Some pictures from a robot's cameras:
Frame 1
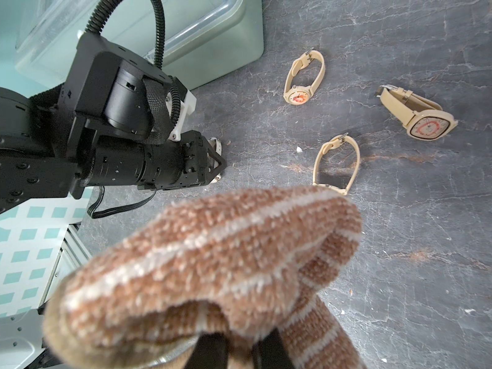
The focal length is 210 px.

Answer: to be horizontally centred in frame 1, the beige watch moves left.
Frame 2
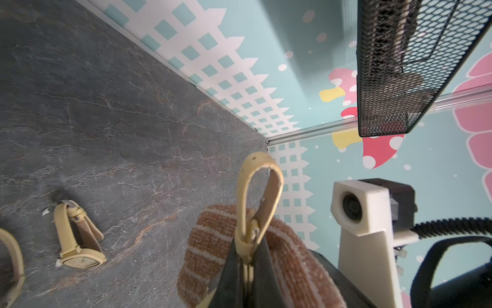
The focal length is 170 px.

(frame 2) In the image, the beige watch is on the left.
